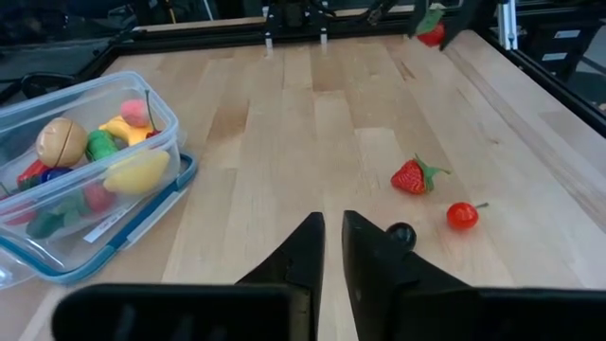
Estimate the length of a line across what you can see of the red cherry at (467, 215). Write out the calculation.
Real size ≈ 2.3 cm
Opposite edges: (467, 202), (467, 229)
Size in the image = 229 − 202 = 27 px
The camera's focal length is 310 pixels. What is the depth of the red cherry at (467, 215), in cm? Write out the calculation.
Distance from the camera = focal length × real size / size in the image = 310 × 2.3 / 27 = 26.4 cm
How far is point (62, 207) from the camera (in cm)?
25.6
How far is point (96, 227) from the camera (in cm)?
28.3
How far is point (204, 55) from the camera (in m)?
0.58
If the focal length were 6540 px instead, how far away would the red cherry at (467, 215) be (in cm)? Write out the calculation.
Distance from the camera = focal length × real size / size in the image = 6540 × 2.3 / 27 = 557.1 cm
